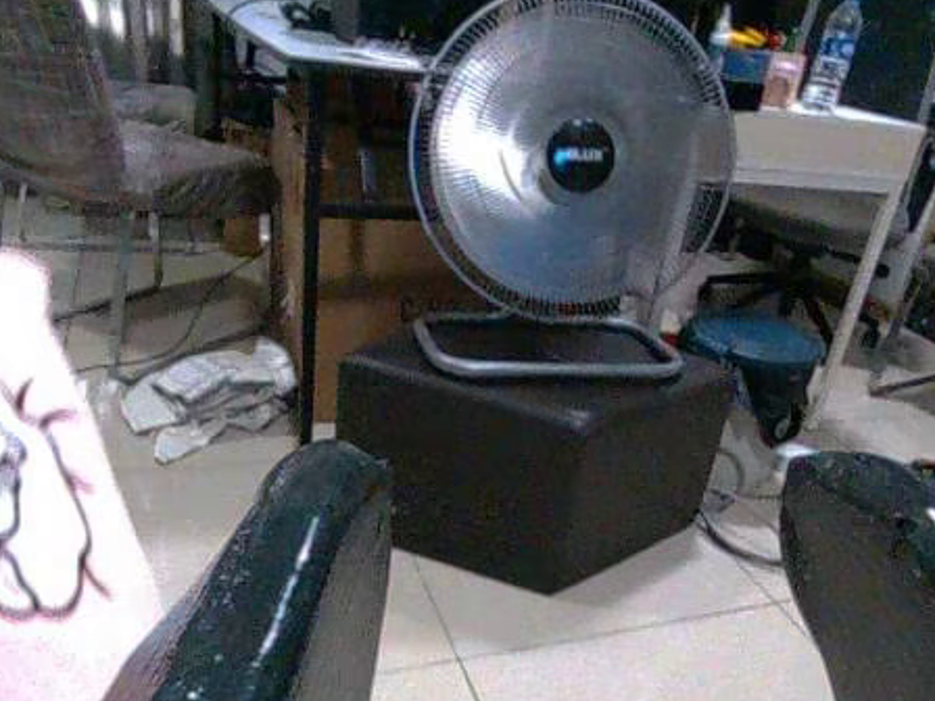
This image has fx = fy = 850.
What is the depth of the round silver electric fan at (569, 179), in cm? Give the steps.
Real span ≈ 43.0 cm
Edge pixels: (411, 177), (728, 181)
Span in pixels = √((728 − 411)² + (181 − 177)²) = 317 px
Depth = focal length × real span / span in pixels = 850 × 43.0 / 317 = 115.3 cm
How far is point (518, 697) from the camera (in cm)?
104.1
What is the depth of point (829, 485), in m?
0.09
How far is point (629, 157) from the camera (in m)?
1.13
